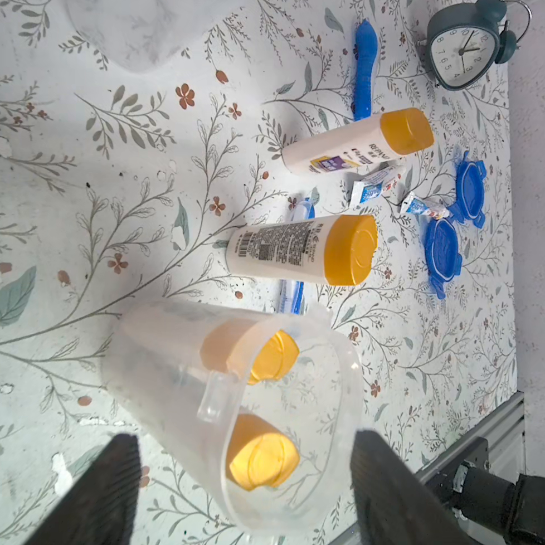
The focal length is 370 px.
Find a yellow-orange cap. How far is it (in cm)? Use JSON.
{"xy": [354, 234], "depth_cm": 21.0}
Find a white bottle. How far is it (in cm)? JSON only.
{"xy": [395, 134], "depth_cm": 25.7}
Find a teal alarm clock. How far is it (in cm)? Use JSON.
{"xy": [469, 43], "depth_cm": 46.8}
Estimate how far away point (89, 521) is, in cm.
6.2
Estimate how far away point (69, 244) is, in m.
0.220
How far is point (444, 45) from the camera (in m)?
0.470
